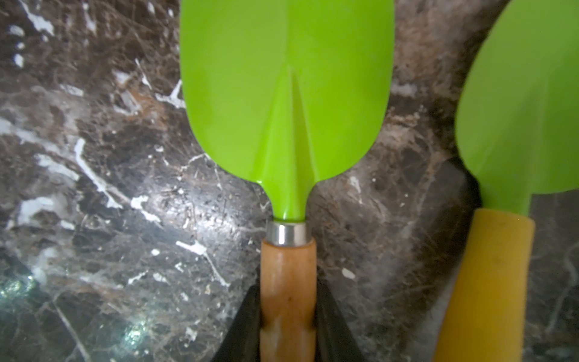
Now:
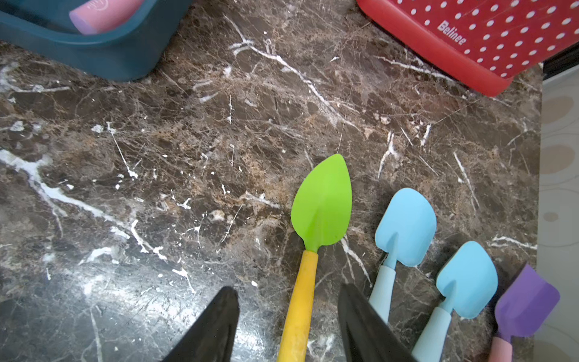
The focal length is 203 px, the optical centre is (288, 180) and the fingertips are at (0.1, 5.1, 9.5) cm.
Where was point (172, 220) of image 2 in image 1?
[154, 138]
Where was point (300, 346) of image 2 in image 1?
out of view
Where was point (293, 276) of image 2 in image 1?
[440, 262]
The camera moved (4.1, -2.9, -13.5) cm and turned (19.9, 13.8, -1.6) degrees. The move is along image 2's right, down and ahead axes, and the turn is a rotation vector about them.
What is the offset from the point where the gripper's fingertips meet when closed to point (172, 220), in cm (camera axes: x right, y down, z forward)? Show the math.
In image 1: (154, 138)
Lens distortion: small
Corrected for the turn = (154, 138) rotated by (-19.9, -13.8, 1.6) degrees = (73, 203)
Disparity in x = 73 - 172 = -99 px
Pixels from centre = 73 - 288 = -215 px
Depth = (focal length * move right - pixels from centre * move ahead) / disparity = (203 * 4.1 - (-215) * (-13.5)) / (-99) = (832.3 - 2902.5) / (-99) = -2070.2 / (-99) = 20.9 cm
Right of the camera: about -12.0 cm
Down from the camera: about 3.9 cm
Offset = (right, down, depth) - fingertips = (-12.0, 3.9, 20.9) - (0.1, 5.1, 9.5) = (-12.1, -1.2, 11.4) cm
If I closed now, would that point be between the fingertips? no
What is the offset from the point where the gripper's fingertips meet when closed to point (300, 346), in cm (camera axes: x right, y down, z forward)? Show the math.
In image 1: out of view, so can't triangulate
Depth: about 18.3 cm
Right of the camera: about 1.1 cm
Down from the camera: about 14.0 cm
Offset = (right, down, depth) - fingertips = (1.1, 14.0, 18.3) - (0.1, 5.1, 9.5) = (1.0, 8.9, 8.8) cm
If I closed now, would that point be between the fingertips? no
